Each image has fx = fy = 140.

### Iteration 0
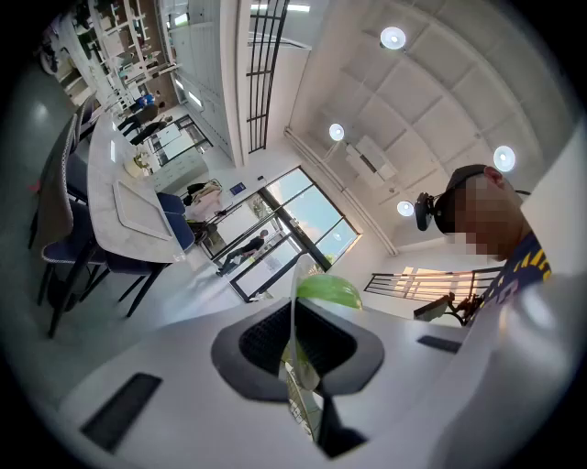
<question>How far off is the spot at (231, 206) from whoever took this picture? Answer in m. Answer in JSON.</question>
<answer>{"answer_m": 3.90}</answer>
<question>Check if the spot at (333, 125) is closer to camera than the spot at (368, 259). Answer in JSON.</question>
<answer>{"answer": true}</answer>

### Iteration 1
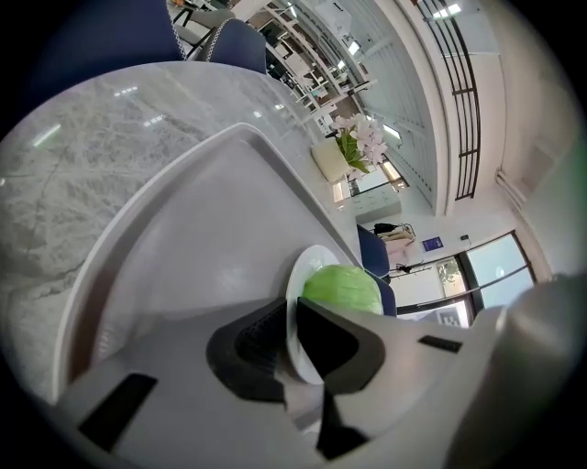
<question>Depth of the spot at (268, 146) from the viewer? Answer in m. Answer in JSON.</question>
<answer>{"answer_m": 0.14}</answer>
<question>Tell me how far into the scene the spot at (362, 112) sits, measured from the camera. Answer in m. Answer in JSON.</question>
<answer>{"answer_m": 4.14}</answer>
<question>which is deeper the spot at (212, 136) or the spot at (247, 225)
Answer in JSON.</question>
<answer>{"answer": "spot at (247, 225)"}</answer>
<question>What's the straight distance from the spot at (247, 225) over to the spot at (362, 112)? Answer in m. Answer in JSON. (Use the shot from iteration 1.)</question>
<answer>{"answer_m": 6.87}</answer>
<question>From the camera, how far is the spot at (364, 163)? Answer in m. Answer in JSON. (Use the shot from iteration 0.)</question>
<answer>{"answer_m": 3.63}</answer>
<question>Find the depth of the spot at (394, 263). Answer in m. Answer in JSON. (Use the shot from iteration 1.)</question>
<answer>{"answer_m": 2.59}</answer>
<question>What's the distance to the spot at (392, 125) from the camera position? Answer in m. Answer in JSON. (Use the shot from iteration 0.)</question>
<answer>{"answer_m": 2.82}</answer>
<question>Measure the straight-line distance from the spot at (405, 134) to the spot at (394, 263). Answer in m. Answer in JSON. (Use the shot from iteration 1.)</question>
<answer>{"answer_m": 3.43}</answer>
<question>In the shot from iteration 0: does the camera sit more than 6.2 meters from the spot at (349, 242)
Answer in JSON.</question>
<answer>{"answer": false}</answer>
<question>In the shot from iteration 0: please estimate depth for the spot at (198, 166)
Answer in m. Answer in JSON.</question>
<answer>{"answer_m": 3.50}</answer>
